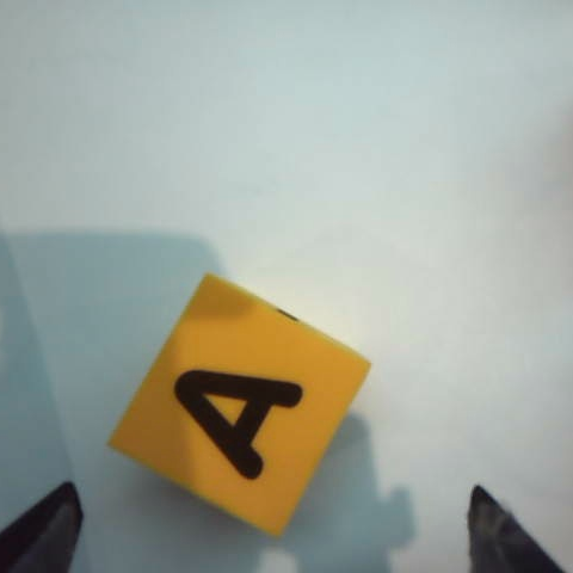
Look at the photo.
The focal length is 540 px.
(1) How far is the cube near (235,412) in front of your fingers, counting only the direction they point?
Solution: around 39 mm
(2) Is the tool tip left of the cube near (235,412)? Reply YES or NO.
Solution: NO
